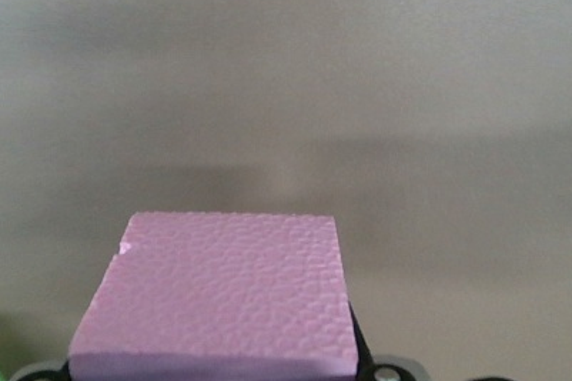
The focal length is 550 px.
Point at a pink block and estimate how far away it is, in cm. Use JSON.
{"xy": [213, 353], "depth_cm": 11.0}
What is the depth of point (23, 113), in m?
0.24
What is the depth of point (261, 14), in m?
0.22
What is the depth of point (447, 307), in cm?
24.7
